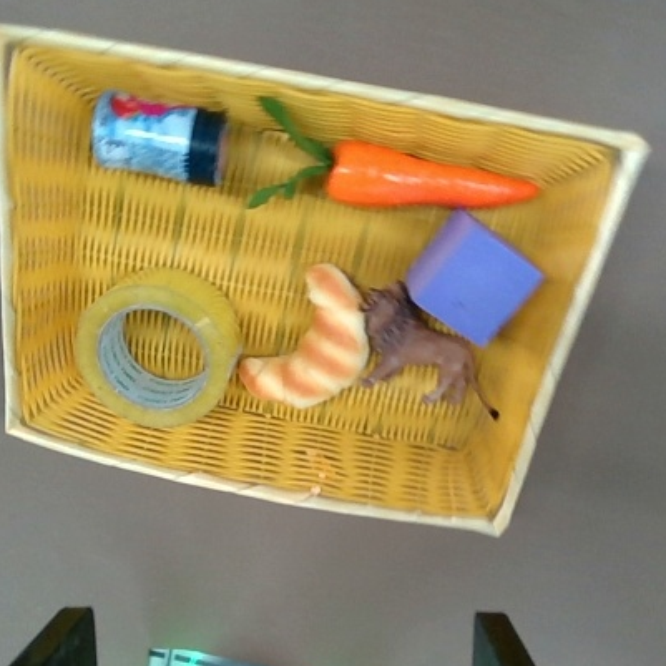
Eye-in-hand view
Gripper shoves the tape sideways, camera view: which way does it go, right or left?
left

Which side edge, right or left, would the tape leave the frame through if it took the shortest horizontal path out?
left

